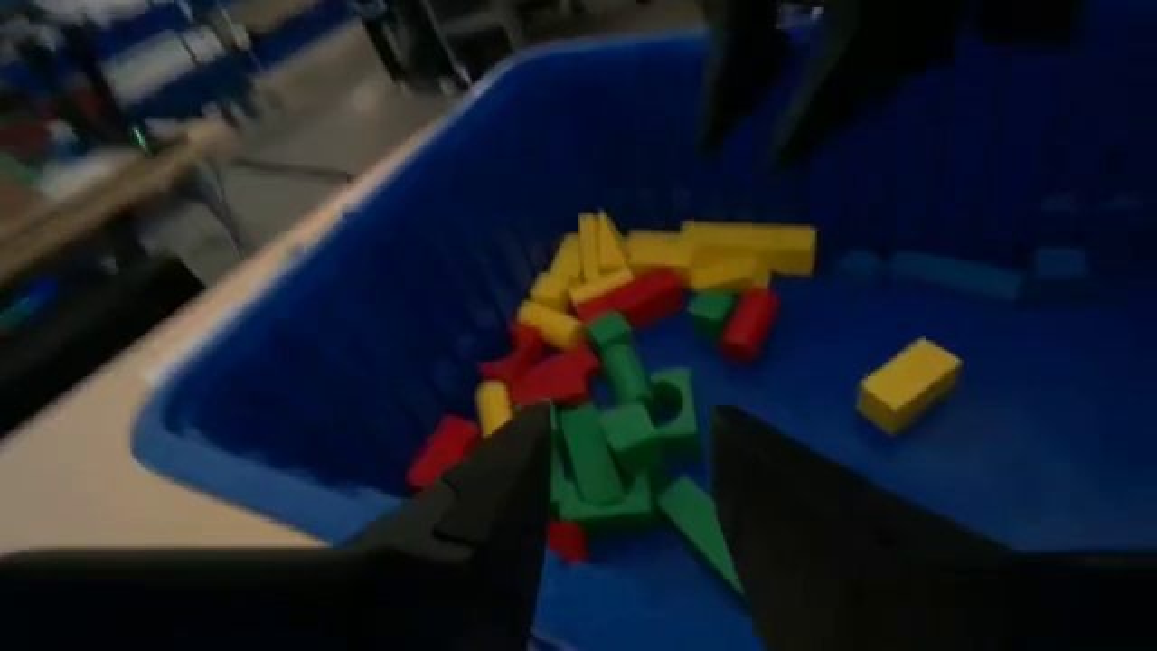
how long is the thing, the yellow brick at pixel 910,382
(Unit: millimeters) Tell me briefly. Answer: It comes to about 68 millimeters.
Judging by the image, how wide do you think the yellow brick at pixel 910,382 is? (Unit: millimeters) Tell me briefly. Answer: 39 millimeters, roughly.
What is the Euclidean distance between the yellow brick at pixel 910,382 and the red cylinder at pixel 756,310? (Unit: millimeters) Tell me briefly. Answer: About 124 millimeters apart.
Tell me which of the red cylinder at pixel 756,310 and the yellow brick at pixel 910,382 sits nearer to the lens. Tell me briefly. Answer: The yellow brick is closer to the camera.
